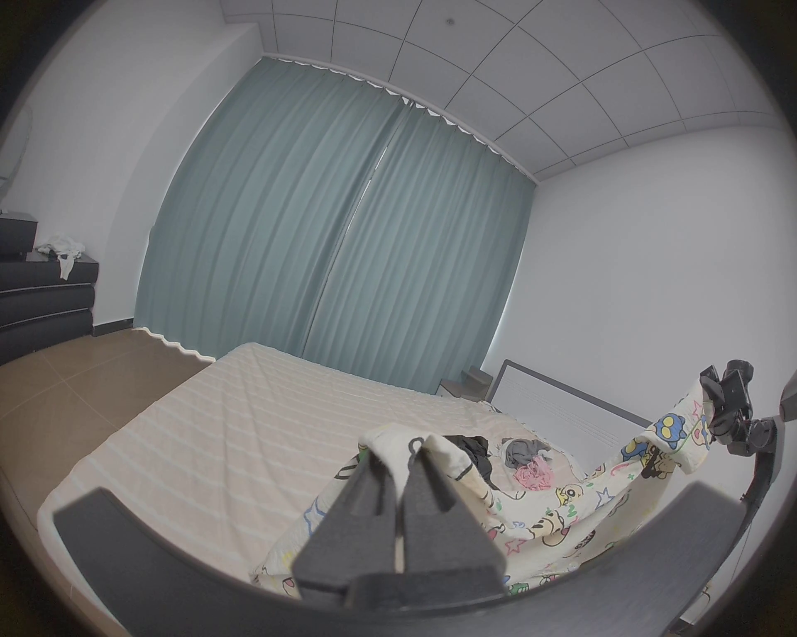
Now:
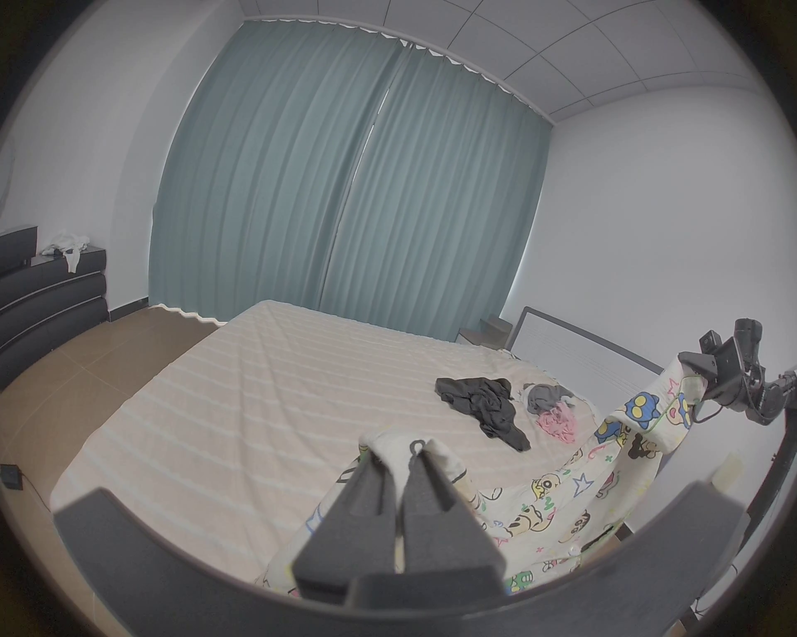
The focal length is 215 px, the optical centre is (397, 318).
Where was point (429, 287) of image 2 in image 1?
[412, 339]
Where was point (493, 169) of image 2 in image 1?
[478, 228]
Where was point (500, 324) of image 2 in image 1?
[481, 377]
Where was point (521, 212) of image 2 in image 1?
[504, 268]
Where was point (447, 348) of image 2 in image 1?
[428, 402]
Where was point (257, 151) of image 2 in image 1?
[258, 192]
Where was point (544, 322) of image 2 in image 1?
[524, 376]
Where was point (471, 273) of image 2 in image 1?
[454, 327]
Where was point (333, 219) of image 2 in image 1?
[324, 267]
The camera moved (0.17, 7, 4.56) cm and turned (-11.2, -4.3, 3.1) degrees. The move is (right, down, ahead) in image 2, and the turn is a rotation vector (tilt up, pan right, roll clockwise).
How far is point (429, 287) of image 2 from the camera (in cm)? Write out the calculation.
Match in image 1: (412, 339)
Lens distortion: small
Corrected for the turn = (412, 339) rotated by (11.2, 4.3, -3.1) degrees = (428, 296)
Parallax in y = 296 - 287 = 9 px, too small to triangulate
Depth ≈ 178.4 cm
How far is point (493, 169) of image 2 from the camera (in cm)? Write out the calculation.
Match in image 1: (478, 228)
Lens distortion: too large to triangulate
Depth ≈ 156.6 cm
